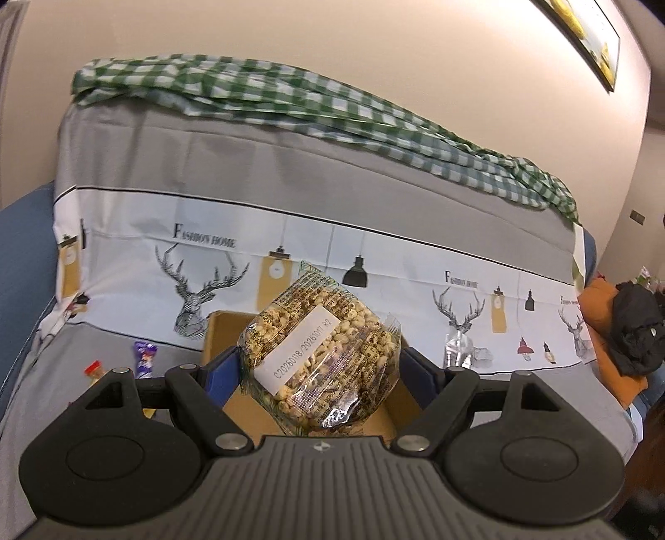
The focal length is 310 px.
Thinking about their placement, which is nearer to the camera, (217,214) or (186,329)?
(186,329)

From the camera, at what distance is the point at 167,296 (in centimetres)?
53.4

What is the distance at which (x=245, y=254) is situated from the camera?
22.69 inches

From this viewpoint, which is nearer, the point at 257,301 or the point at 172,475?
the point at 172,475

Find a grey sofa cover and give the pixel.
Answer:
[597,401]

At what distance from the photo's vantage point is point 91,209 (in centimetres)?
46.2

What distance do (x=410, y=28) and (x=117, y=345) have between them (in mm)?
990

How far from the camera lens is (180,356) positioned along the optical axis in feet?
1.439

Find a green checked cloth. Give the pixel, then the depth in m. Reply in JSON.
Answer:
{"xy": [291, 99], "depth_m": 0.531}

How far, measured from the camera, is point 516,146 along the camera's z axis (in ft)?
2.772

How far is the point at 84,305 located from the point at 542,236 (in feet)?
4.163

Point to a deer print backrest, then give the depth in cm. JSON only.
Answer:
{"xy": [199, 283], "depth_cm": 56.4}

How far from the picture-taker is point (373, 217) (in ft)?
2.111

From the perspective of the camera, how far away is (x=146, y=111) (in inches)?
17.67

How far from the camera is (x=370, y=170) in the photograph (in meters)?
0.620

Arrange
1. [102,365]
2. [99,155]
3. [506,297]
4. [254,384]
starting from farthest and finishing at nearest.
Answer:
[506,297] > [99,155] > [102,365] > [254,384]

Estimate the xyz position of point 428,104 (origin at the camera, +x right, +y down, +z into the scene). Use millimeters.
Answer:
(291, -486, 733)

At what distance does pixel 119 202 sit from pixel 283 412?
55.6 centimetres

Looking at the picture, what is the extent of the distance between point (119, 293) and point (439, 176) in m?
0.742

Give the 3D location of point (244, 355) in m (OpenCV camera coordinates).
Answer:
(-0.036, 0.034, 0.131)

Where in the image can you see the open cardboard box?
[215, 332]
